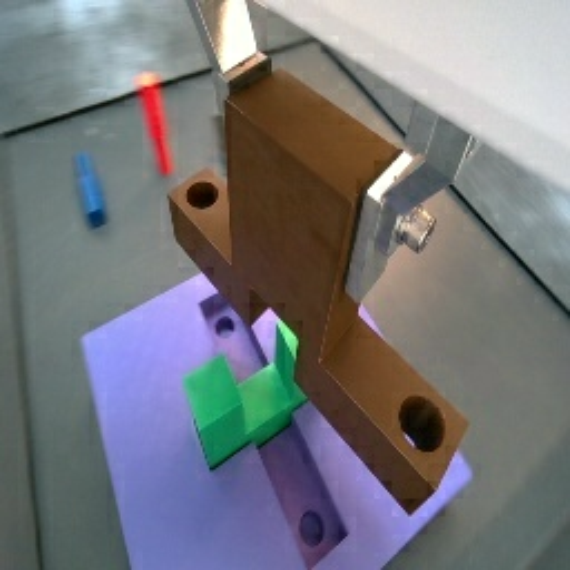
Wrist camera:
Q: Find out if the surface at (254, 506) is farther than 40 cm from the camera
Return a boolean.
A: False
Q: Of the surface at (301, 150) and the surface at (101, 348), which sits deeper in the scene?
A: That would be the surface at (101, 348).
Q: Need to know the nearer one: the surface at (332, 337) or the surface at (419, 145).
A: The surface at (419, 145) is closest.
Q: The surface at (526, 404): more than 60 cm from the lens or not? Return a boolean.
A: False
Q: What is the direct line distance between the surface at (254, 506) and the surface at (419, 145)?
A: Just about 21.1 cm.
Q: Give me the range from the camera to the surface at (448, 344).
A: That's 36.7 cm.
